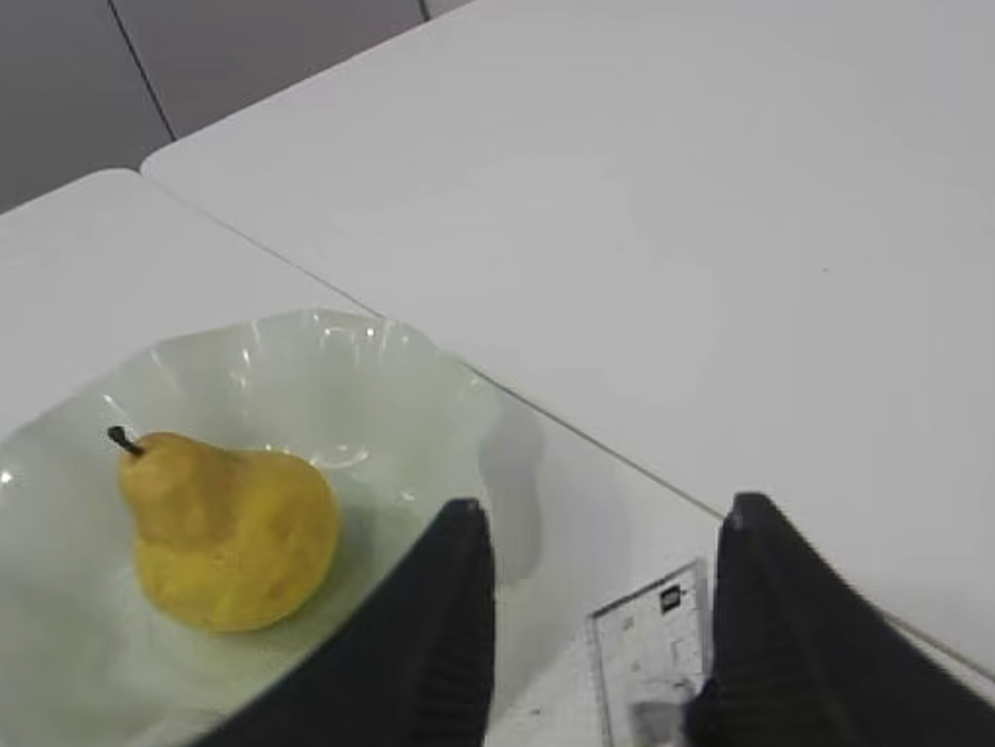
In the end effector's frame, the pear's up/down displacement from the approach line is 0.142 metres down.
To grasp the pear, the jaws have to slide left.
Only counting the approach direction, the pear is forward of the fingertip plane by 0.197 metres.
